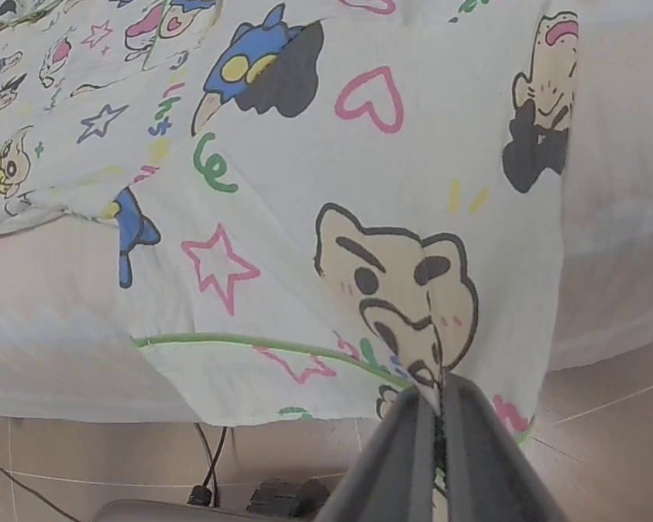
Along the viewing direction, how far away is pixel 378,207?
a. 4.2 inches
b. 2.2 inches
a
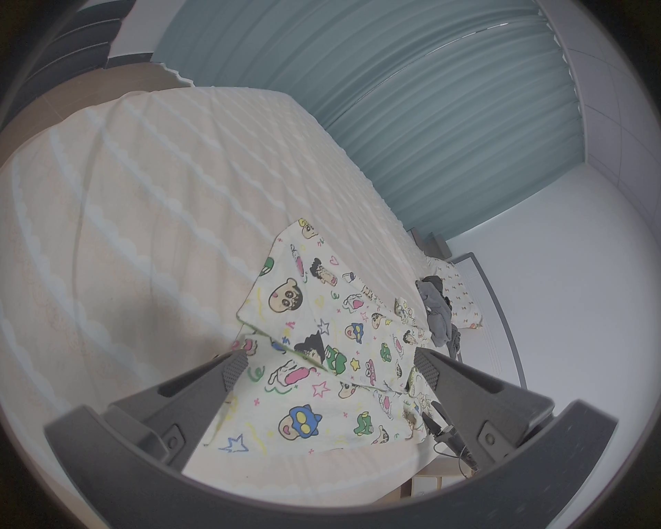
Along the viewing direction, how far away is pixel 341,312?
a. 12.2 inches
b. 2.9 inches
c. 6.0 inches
a
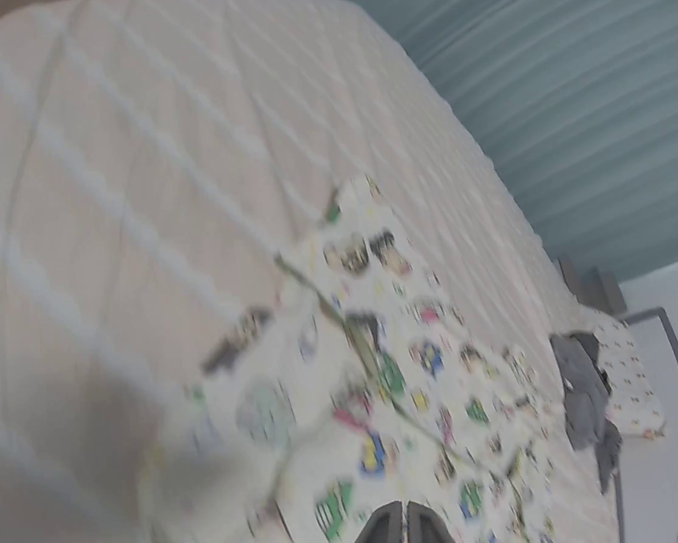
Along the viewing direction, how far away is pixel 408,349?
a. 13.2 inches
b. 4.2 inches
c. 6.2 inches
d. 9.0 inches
a
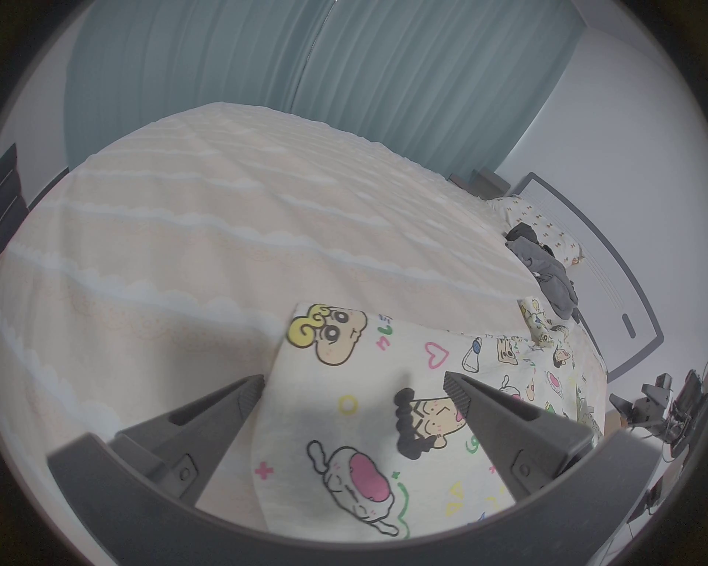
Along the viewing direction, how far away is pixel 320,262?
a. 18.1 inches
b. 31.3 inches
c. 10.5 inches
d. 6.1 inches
d
